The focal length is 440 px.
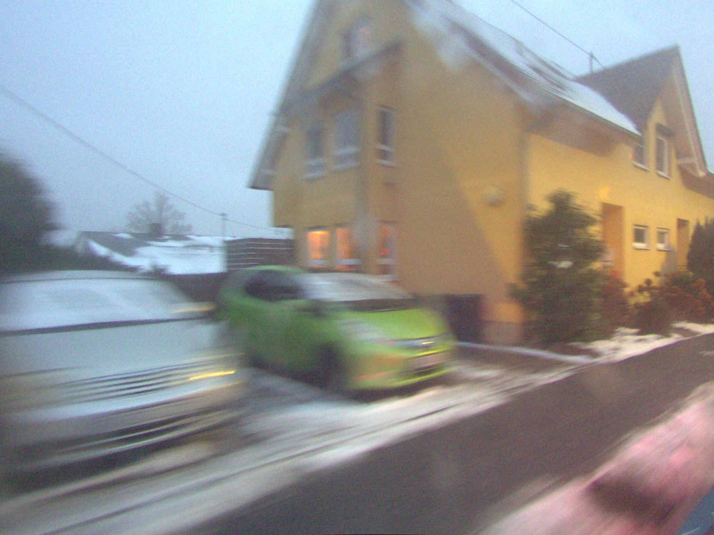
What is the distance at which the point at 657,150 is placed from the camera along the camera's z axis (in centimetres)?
1455

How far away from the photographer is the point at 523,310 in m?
8.33

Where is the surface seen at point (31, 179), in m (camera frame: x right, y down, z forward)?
(-6.18, -1.62, 8.67)

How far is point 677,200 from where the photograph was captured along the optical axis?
13966mm

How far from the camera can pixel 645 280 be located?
1215 centimetres

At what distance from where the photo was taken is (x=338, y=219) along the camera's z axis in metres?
11.4

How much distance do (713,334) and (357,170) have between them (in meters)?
8.68

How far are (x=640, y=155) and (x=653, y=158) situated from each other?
0.57 metres

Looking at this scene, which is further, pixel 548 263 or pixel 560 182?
pixel 560 182

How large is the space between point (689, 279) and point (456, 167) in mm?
8074

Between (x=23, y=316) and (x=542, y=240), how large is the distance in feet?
24.2

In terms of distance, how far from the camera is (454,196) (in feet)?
31.3

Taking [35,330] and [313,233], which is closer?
[35,330]

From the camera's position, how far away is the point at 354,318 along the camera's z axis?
16.0 ft

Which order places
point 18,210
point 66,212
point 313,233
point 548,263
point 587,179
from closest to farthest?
point 548,263 → point 18,210 → point 587,179 → point 66,212 → point 313,233

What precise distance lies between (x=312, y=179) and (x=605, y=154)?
24.8 feet

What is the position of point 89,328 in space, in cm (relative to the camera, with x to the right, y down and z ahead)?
(-218, 48, 372)

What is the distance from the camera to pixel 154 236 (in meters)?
35.4

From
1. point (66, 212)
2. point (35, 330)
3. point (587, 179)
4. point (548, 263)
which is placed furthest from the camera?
point (66, 212)

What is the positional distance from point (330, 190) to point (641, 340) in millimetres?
7739

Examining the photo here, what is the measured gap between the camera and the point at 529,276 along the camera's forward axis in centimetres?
816

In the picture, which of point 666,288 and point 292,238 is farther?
point 292,238

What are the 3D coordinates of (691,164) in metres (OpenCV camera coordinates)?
(11.15, -3.30, 14.30)
